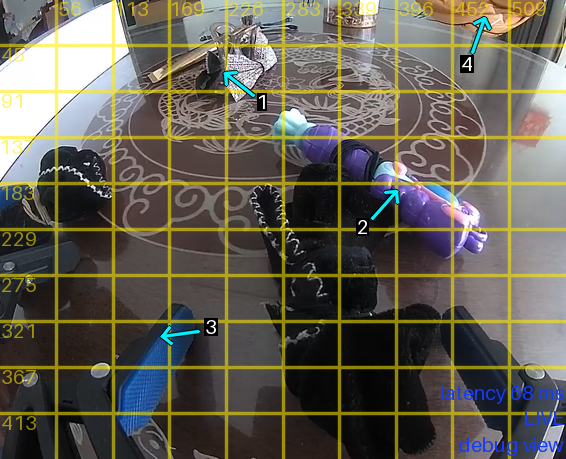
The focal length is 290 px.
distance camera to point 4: 105.9 cm
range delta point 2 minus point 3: 2.5 cm
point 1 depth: 20.7 cm
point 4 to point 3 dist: 197.5 cm
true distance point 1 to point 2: 17.1 cm
